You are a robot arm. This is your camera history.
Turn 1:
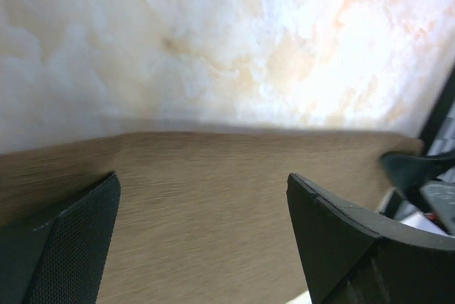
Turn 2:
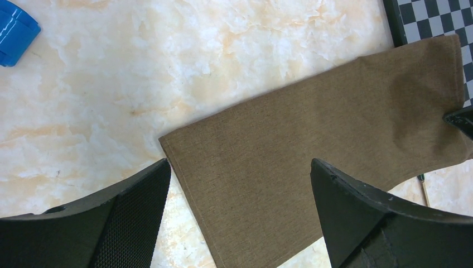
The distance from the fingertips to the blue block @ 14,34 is 25.2 centimetres.
